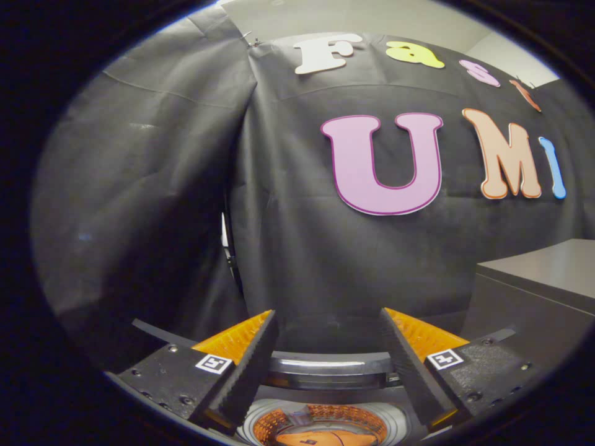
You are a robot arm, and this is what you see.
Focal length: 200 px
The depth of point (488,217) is 34.0 cm.
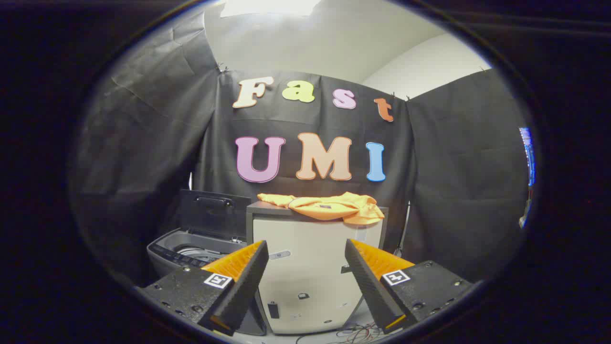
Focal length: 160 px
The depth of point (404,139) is 99.1 cm.
